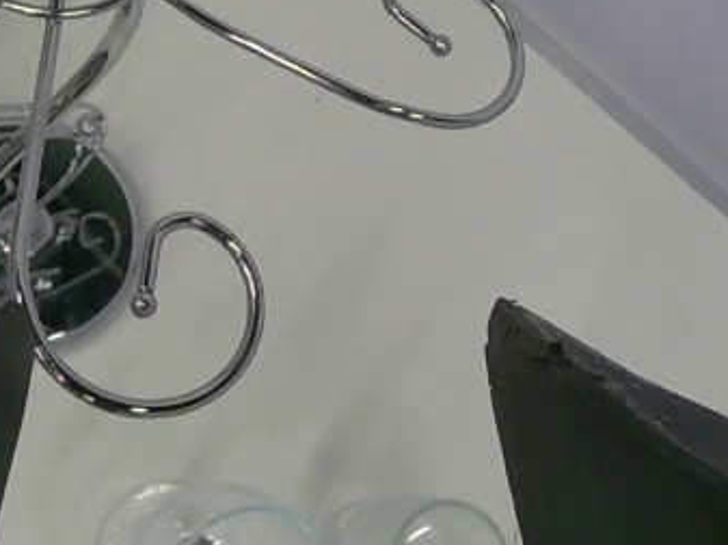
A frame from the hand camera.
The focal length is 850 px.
pixel x=718, y=388 distance from lens = 67.0 cm
distance camera to pixel x=653, y=515 = 8.9 cm
est. distance pixel x=651, y=89 to pixel x=718, y=388 = 23.6 cm
